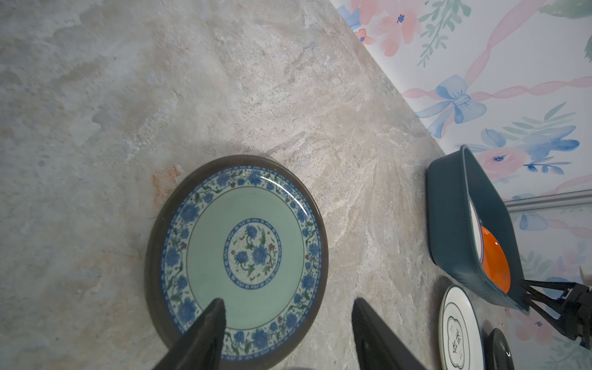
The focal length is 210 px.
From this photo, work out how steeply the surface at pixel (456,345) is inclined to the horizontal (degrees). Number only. 0
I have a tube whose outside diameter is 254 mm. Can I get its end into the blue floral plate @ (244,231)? nope
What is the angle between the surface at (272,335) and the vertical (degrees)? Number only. 56
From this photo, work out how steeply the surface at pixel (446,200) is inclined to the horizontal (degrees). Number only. 78
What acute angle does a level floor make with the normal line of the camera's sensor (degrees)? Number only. 49
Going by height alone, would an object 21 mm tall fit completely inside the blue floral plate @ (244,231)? nope
